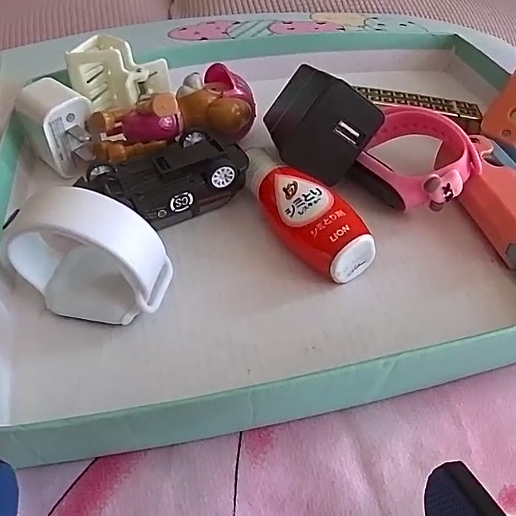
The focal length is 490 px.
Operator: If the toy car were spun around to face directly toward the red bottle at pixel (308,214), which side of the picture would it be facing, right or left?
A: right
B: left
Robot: A
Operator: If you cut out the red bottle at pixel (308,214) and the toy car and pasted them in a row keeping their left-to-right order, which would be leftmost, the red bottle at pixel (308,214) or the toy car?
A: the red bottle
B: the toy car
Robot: B
